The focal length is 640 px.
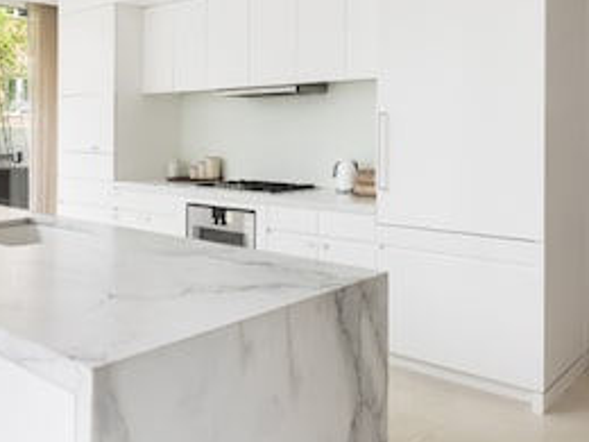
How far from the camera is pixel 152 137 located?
5.76 meters

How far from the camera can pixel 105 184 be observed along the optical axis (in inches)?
220

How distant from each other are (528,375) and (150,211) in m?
3.20

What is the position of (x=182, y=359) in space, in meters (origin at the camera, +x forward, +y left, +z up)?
(1.31, 0.22, -0.26)

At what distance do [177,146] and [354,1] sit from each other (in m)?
2.65

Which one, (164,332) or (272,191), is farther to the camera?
(272,191)

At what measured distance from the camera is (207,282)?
1.73 m

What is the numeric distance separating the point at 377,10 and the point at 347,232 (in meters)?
1.32

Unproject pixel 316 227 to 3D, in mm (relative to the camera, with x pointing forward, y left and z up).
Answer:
(3908, -141, -27)

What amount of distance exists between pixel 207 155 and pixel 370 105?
1.84 meters

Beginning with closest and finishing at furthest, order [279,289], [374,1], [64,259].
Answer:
[279,289] → [64,259] → [374,1]

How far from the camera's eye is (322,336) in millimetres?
1649

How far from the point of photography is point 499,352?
3127mm

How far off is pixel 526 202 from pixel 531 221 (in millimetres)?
86

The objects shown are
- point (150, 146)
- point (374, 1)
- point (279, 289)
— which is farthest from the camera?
point (150, 146)

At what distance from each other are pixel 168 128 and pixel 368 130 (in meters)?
2.19

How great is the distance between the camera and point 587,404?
306 cm

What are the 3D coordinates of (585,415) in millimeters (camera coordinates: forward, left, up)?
(2950, -1336, -877)

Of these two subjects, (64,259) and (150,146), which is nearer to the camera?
(64,259)

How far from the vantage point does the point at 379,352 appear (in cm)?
185

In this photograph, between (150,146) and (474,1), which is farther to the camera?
(150,146)

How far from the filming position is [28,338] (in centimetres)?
130

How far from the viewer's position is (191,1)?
16.5ft
